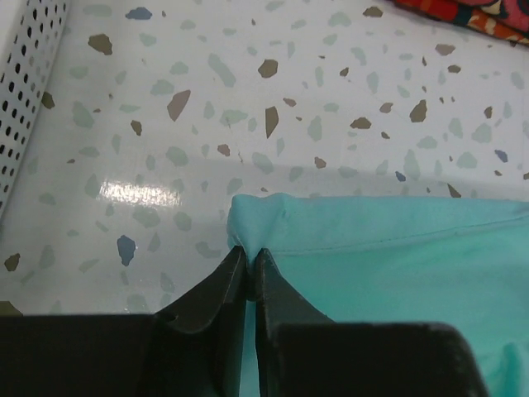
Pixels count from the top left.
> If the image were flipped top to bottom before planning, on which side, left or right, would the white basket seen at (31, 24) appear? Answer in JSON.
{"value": "left"}
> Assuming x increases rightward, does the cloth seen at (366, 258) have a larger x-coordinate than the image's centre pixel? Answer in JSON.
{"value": "yes"}
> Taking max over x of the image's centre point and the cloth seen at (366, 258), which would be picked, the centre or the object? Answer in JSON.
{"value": "the object"}
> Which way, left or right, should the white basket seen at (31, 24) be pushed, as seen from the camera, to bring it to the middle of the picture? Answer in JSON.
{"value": "right"}
